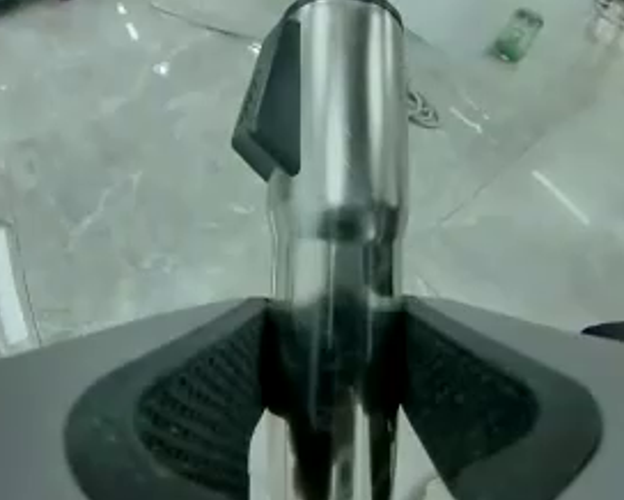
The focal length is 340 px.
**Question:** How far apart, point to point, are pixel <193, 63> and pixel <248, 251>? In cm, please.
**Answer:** 38.1

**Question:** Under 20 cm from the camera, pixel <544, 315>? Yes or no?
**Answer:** no

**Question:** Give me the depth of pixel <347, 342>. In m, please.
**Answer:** 0.109

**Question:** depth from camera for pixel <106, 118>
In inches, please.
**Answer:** 17.8

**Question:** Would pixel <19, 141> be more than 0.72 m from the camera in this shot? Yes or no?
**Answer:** no

